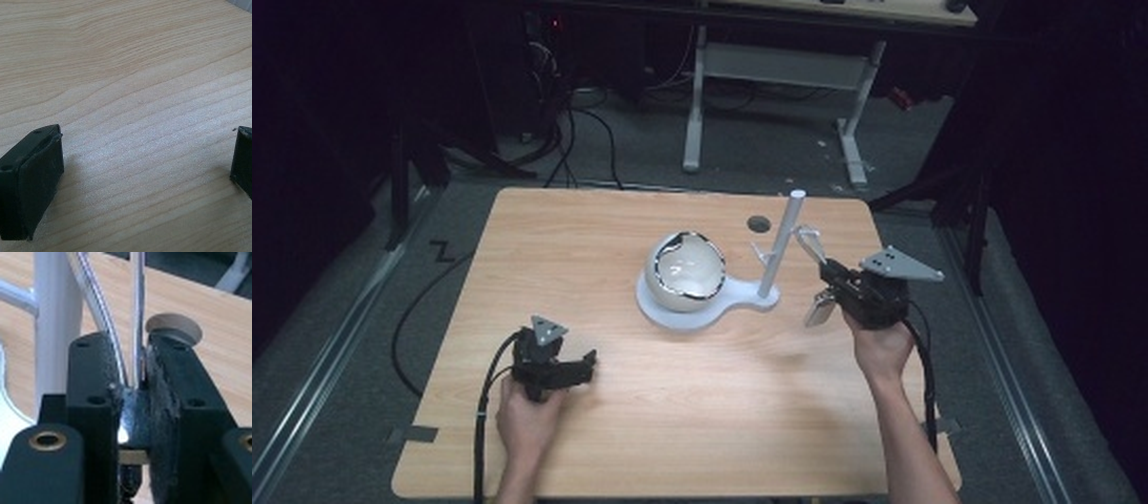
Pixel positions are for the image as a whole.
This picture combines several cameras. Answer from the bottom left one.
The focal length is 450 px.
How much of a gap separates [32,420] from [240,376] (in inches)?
6.78

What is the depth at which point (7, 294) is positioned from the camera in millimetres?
168

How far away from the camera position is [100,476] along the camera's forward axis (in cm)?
8.1

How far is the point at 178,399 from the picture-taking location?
0.263ft

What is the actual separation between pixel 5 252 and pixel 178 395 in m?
0.429

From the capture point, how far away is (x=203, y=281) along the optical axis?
168.5 cm

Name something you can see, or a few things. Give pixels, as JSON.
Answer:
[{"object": "thin metal handle", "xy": [122, 317]}]

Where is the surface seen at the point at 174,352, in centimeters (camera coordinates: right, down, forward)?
(1.1, -0.6, 10.1)

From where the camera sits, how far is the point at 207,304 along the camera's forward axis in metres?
0.435

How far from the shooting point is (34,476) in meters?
0.065

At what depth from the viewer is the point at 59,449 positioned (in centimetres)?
7.1

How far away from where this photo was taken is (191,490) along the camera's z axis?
0.082 meters

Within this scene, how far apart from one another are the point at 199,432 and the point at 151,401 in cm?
1.9

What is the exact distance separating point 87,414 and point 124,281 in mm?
382

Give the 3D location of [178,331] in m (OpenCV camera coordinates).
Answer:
(0.046, -0.041, 0.402)
